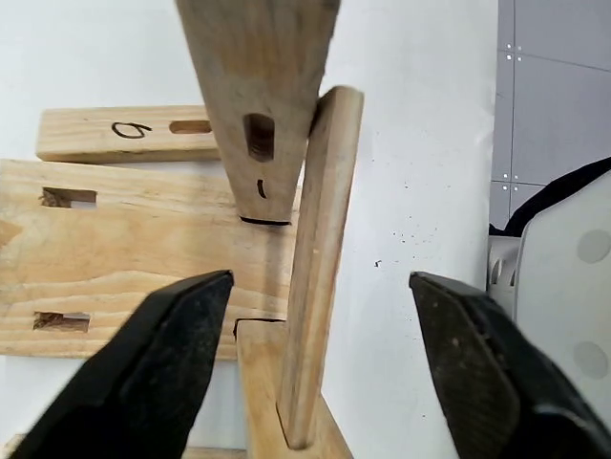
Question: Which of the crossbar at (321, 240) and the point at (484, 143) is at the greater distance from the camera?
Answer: Looks like the point at (484, 143).

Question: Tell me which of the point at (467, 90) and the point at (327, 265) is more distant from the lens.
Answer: That's the point at (467, 90).

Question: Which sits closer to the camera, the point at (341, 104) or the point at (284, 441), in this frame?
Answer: The point at (341, 104), by the look of it.

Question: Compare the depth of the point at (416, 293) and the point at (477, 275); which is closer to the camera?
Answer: The closer one is the point at (416, 293).

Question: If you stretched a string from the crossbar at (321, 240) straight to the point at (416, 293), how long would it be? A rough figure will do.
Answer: Estimated: 0.04 m.

